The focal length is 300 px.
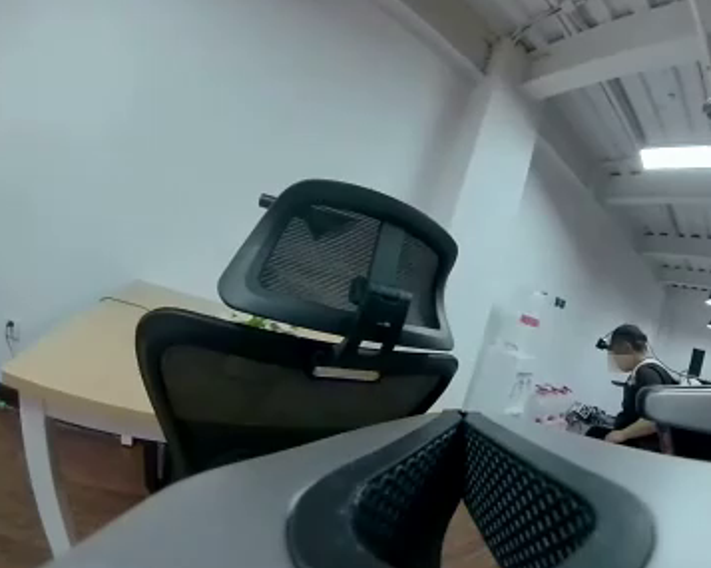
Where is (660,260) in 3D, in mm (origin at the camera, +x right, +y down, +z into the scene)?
(4969, -372, 3294)

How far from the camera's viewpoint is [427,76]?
156.4 centimetres

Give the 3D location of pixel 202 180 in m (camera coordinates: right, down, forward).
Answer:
(-0.688, -0.436, 1.298)

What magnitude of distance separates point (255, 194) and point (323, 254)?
1.16 meters

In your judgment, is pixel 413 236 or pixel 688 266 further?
pixel 688 266

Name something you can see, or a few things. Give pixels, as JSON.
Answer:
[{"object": "chair", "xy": [303, 345]}]

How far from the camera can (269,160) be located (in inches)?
54.60

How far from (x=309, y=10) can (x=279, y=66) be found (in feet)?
1.19

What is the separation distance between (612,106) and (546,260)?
145.1 centimetres

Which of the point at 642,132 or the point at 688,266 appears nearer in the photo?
the point at 642,132

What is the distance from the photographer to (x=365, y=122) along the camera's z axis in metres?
1.50

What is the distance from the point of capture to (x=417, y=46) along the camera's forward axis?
4.912 ft

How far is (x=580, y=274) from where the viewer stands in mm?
2523

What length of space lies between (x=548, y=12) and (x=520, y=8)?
0.18 meters

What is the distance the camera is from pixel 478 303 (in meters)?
1.72

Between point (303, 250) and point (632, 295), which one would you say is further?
point (632, 295)

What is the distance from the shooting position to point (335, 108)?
1434mm

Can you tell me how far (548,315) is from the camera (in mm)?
2390
